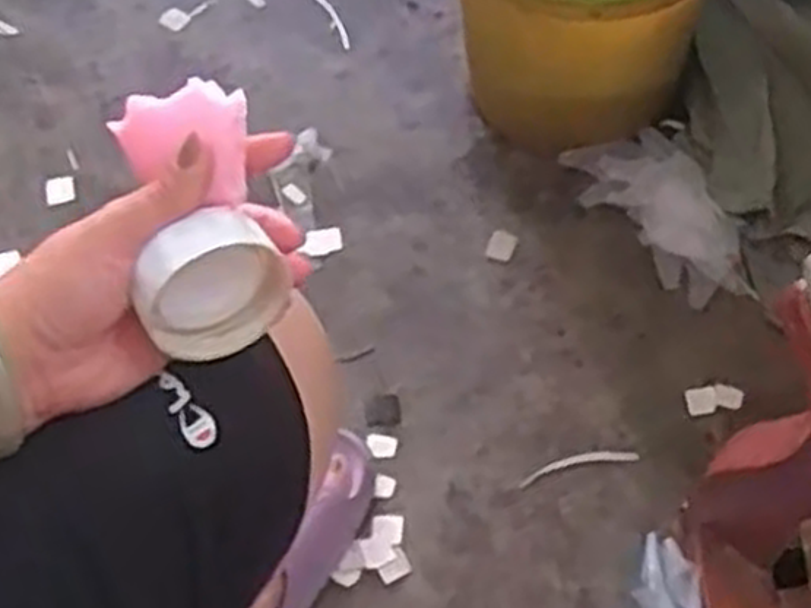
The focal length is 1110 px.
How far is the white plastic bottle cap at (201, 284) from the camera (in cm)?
47.9
